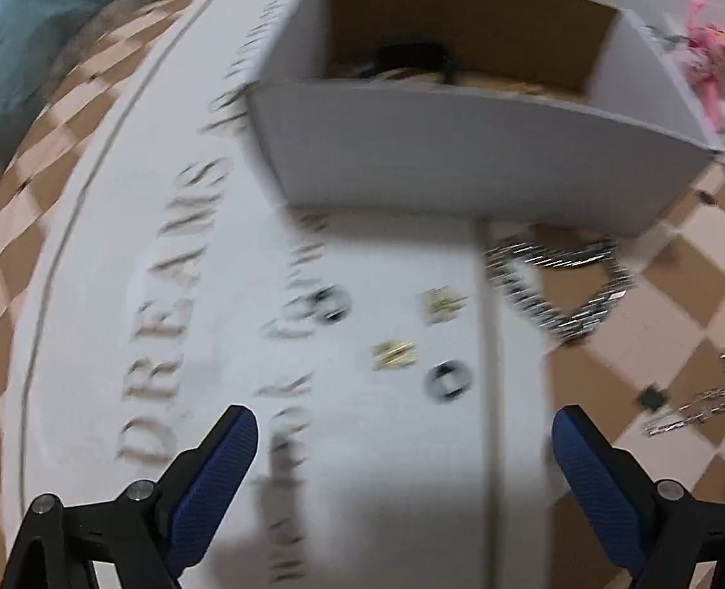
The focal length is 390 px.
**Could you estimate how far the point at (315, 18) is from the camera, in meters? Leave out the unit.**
0.165

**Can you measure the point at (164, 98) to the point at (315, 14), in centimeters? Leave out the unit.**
12.3

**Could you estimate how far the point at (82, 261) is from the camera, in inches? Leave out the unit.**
6.7

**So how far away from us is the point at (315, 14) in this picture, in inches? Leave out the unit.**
6.4

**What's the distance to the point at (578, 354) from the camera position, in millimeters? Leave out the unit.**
142

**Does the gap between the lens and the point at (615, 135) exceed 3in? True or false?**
true

